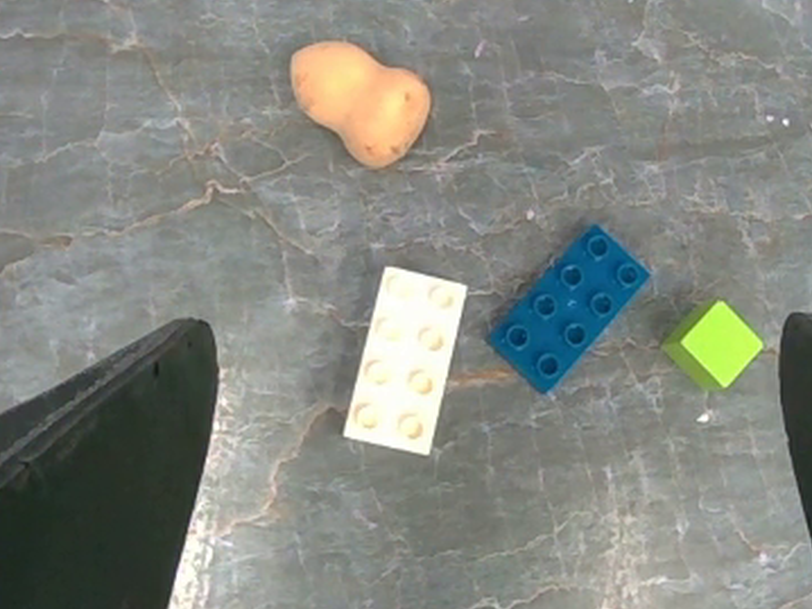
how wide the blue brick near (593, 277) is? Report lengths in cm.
3.2 cm
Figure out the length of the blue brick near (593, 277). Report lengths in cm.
6.4 cm
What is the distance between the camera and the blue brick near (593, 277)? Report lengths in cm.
38.4 cm
